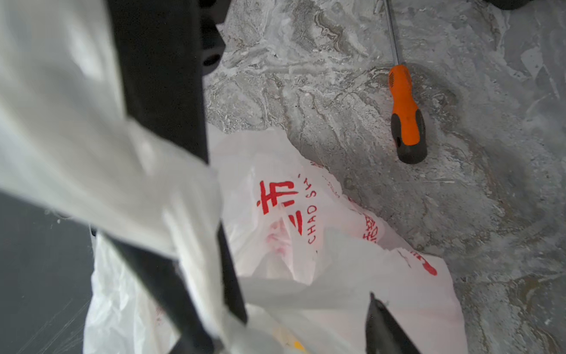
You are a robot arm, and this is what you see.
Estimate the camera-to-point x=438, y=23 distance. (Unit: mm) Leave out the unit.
339

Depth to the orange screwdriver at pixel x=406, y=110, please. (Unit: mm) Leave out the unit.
294

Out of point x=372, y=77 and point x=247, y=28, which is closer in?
point x=372, y=77

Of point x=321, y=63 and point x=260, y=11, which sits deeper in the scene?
point x=260, y=11

